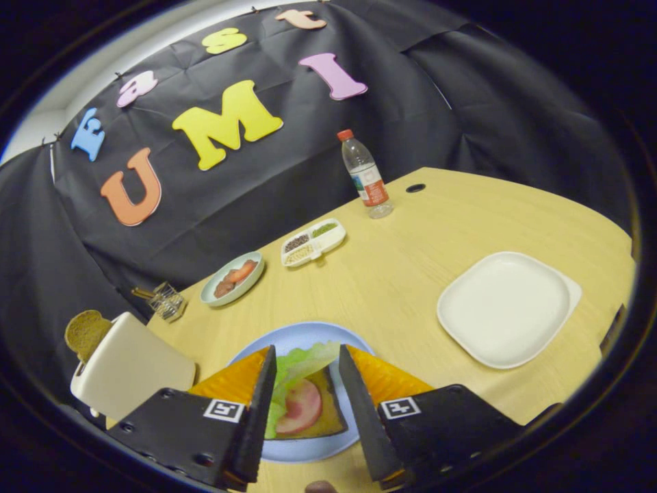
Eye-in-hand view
What's the range from the camera to the spot at column 302, row 151, in centimeters? Write numbers in words.
seventy-three centimetres
How far into the scene is the spot at column 378, row 160, counting from the camera, in centimeters? Write numbers in words.
eighty-two centimetres
I need to know which is nearer the camera, the spot at column 252, row 207 or the spot at column 464, row 358.
the spot at column 464, row 358
Estimate how far from the lens the spot at column 313, row 118 is. Use centimeters. Write numbers in words.
sixty-nine centimetres
For this image, determine the depth of the spot at column 480, row 235. Use centimeters. Write numbers in words.
thirty centimetres
Can you tell how far the spot at column 198, row 237 is from the camera, in centimeters? Write numbers in words.
seventy-four centimetres
